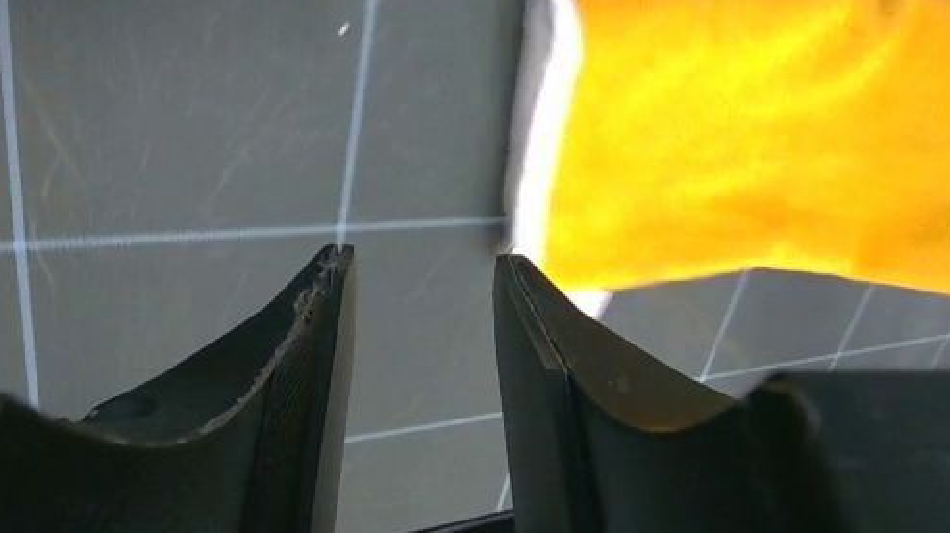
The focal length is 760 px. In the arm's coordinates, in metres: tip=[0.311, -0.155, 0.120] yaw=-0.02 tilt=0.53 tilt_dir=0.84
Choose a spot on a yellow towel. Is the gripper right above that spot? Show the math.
Yellow towel: at (850, 126)
Going straight down, the gripper lands at: (298, 74)
Error right in the image ~ 0.231 m
Error up in the image ~ -0.045 m
Image right, in the arm's axes = (cos(yaw), sin(yaw)) = (cos(-0.02), sin(-0.02)) = (1.000, -0.020)
Image up, in the arm's axes = (-sin(yaw), cos(yaw)) = (0.020, 1.000)
Move = error right * image right + error up * image up = 0.231 * (1.000, -0.020) + (-0.045) * (0.020, 1.000) = (0.230, -0.050) m
Target = tip + move = (0.311, -0.155) + (0.230, -0.050) = (0.541, -0.205) m
Length of the move = sqrt(0.230**2 + (-0.050)**2) = 0.235 m
Lined up (within 0.02 m)? 0.235 >= 0.02, so no
